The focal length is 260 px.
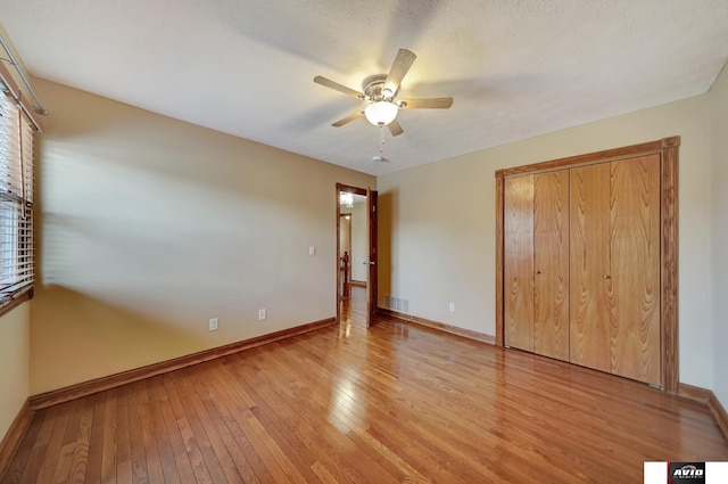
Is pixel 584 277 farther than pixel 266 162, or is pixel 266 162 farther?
pixel 266 162

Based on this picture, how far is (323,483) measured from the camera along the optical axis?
1.38m

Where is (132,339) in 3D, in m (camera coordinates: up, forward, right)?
(-0.89, 2.36, -2.11)

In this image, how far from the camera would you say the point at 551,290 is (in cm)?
287

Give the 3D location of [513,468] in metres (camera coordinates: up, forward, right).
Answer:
(-1.29, 1.47, 0.85)

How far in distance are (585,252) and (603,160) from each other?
0.92 metres

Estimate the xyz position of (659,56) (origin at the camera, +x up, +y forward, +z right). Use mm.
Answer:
(1198, 1672, 1908)

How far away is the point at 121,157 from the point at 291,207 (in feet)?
5.69

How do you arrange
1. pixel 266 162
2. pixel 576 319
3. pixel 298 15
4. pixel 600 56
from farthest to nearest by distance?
pixel 266 162 → pixel 576 319 → pixel 600 56 → pixel 298 15

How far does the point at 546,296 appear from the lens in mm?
2904

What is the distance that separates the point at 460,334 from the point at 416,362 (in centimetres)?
111

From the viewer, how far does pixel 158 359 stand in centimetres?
250

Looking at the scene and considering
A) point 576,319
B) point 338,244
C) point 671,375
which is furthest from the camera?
point 338,244

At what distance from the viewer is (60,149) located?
2059 millimetres

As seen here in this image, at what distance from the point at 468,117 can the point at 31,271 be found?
150 inches

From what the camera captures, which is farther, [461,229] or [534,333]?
[461,229]

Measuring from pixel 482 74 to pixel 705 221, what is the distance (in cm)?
218

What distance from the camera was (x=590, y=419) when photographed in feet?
6.16

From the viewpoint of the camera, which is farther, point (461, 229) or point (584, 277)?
point (461, 229)

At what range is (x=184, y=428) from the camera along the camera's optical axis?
5.85 ft

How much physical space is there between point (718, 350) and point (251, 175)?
4503mm

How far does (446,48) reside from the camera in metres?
1.61

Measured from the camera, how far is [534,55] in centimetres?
167
